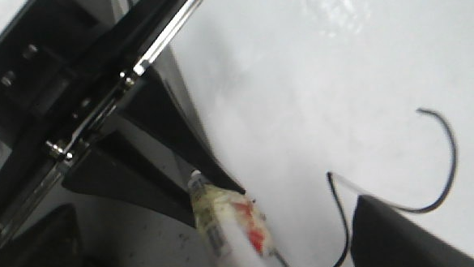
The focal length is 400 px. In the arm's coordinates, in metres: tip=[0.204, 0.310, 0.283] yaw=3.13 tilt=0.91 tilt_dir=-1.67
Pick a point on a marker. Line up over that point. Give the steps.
Marker: at (235, 247)
Going straight down, the gripper lands at: (216, 238)
Offset right in the image ~ 0.005 m
Offset up in the image ~ -0.004 m
Image right, in the arm's axes = (cos(yaw), sin(yaw)) = (cos(3.13), sin(3.13)) = (-1.000, 0.012)
Image up, in the arm's axes = (-sin(yaw), cos(yaw)) = (-0.012, -1.000)
Move = offset right * image right + offset up * image up = 0.005 * (-1.000, 0.012) + (-0.004) * (-0.012, -1.000) = (-0.005, 0.004) m
Target = tip + move = (0.204, 0.310) + (-0.005, 0.004) = (0.199, 0.314) m
Distance to move = sqrt((-0.005)**2 + 0.004**2) = 0.006 m
Lined up to begin with (within 0.02 m)? 0.006 < 0.02, so yes
